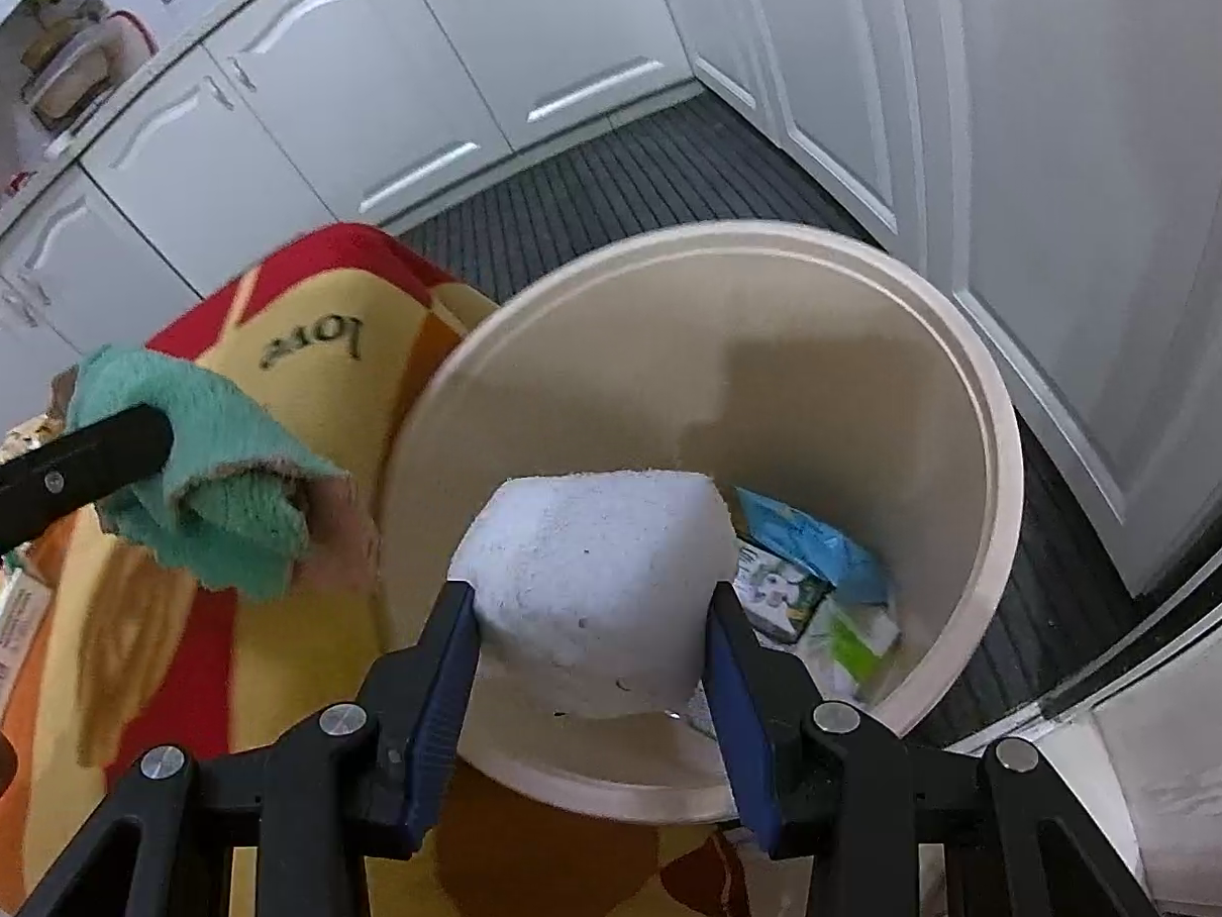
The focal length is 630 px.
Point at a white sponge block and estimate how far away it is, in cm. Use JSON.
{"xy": [595, 576], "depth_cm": 11.2}
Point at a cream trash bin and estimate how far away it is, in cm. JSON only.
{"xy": [785, 362], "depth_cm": 32.3}
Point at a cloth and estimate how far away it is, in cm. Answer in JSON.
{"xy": [218, 512], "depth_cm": 13.7}
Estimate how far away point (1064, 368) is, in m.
0.44
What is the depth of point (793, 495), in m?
0.41
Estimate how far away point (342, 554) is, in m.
0.16
